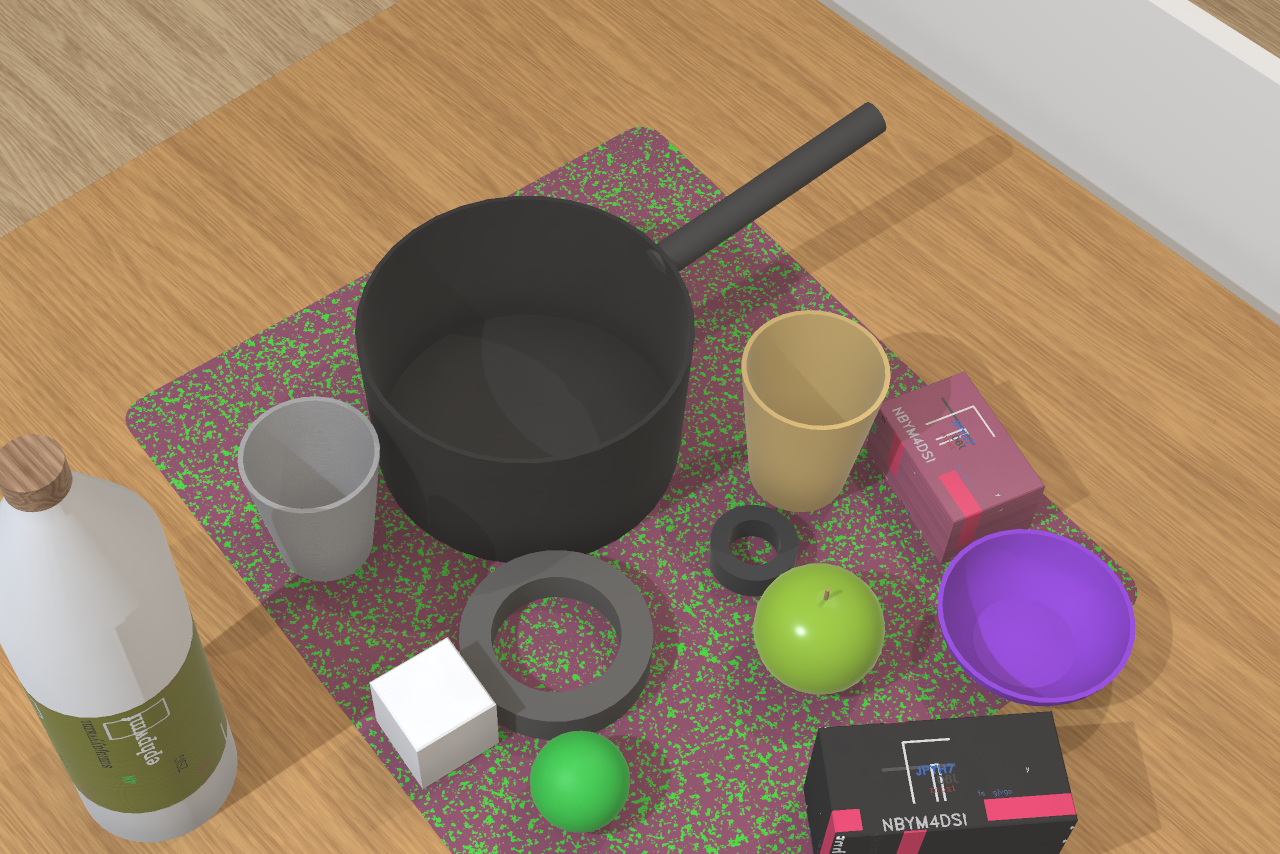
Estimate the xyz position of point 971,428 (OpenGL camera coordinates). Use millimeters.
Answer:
(204, -1, -1146)

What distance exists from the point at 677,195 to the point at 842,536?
0.973ft

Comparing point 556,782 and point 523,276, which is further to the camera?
point 523,276

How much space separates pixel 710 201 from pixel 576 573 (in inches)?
13.04

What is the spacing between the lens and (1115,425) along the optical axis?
3.979 feet

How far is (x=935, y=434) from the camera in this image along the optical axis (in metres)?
1.143

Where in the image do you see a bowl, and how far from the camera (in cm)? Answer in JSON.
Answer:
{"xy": [1035, 617], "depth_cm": 112.4}

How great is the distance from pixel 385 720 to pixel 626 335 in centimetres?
31.6

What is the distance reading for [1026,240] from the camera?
1.302 meters

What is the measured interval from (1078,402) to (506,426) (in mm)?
374

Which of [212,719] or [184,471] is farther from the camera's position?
[184,471]

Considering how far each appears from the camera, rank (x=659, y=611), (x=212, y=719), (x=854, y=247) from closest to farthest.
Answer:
(x=212, y=719), (x=659, y=611), (x=854, y=247)

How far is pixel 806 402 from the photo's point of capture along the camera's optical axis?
1175 millimetres

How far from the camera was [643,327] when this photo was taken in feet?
3.944

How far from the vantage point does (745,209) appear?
1.146 m

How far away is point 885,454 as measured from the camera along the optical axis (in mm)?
1168

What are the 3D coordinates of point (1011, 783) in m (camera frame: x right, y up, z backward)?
(0.195, -0.187, -0.979)

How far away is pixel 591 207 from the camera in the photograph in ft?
3.782

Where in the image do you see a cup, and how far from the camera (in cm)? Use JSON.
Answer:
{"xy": [314, 473], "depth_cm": 113.2}
